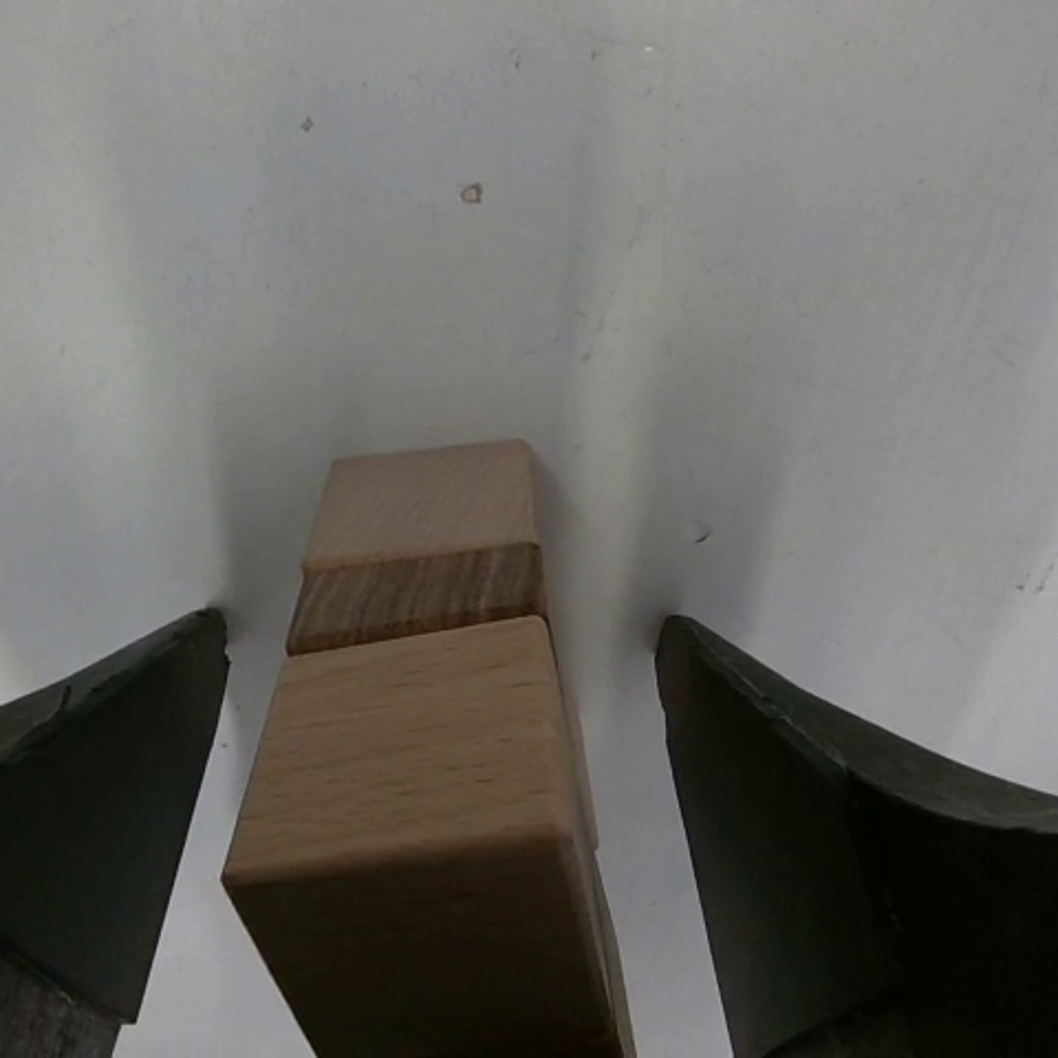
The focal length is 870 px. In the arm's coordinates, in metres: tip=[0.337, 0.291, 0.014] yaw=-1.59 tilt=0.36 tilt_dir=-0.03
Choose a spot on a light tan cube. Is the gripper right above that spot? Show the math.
Light tan cube: at (419, 818)
Spot straight below the gripper: (438, 627)
Error right in the image ≈ 0.001 m
Error up in the image ≈ 0.032 m (as if seen from straight overhead; perspective puts the point's pixel below the landing spot)
Image right, in the arm's axes = (cos(yaw), sin(yaw)) = (cos(-1.59), sin(-1.59)) = (-0.019, -1.000)
Image up, in the arm's axes = (-sin(yaw), cos(yaw)) = (1.000, -0.019)
Move = error right * image right + error up * image up = 0.001 * (-0.019, -1.000) + 0.032 * (1.000, -0.019) = (0.032, -0.002) m
Goal = tip + move = (0.337, 0.291) + (0.032, -0.002) = (0.369, 0.289) m
Distance to move = sqrt(0.032^2 + (-0.002)^2) = 0.032 m
Lined up (within 0.02 m)? 0.032 >= 0.02, so no
